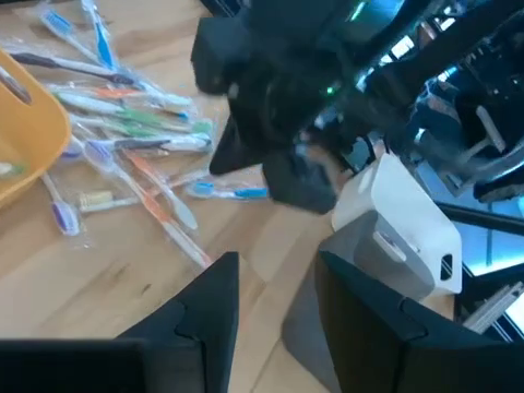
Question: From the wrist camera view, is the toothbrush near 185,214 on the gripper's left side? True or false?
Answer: True

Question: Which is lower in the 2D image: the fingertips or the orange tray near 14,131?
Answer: The fingertips

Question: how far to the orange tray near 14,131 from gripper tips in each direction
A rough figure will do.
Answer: Left by 0.20 m, up by 0.01 m and forward by 0.18 m

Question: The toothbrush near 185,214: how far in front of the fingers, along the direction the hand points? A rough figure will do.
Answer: 0.25 m

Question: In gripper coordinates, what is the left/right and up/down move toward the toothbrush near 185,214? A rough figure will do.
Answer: Left by 0.08 m and down by 0.09 m

